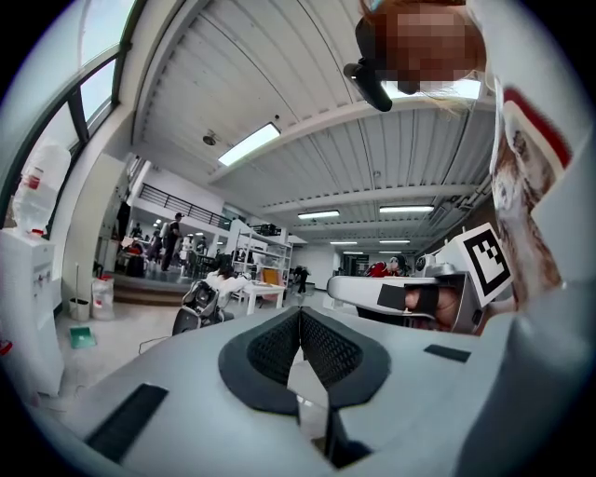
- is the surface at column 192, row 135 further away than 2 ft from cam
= yes
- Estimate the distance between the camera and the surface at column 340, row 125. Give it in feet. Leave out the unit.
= 5.2
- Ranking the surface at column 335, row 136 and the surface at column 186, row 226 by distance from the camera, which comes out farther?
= surface at column 186, row 226
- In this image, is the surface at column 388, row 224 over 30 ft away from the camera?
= no
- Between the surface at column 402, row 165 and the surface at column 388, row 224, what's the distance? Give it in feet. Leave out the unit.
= 9.0
